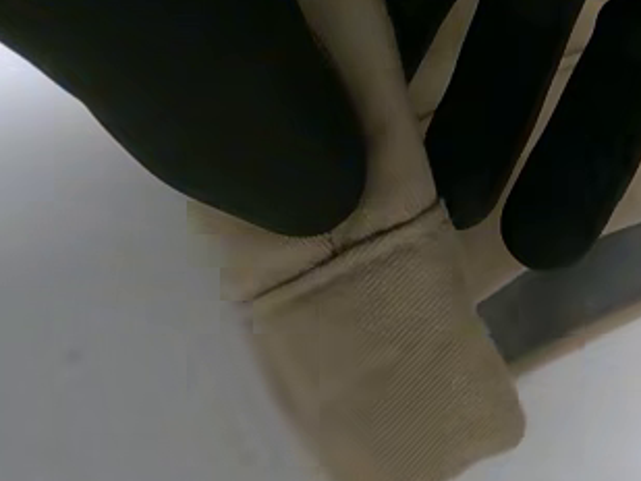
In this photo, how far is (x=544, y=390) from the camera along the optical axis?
0.581 feet

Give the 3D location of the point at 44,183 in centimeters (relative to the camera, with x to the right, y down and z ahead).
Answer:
(-5.6, -1.1, 18.1)

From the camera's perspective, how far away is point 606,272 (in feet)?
0.62

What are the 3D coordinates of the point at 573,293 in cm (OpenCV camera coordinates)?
(6.0, 1.2, 18.8)

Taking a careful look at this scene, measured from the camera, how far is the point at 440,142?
0.14m

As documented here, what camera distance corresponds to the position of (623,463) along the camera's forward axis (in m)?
0.18

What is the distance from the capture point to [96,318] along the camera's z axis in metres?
0.18

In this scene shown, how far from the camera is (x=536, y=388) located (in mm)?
178

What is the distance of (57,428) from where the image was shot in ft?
0.57

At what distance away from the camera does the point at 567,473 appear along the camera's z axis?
6.82 inches

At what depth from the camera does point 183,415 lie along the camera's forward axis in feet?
0.59
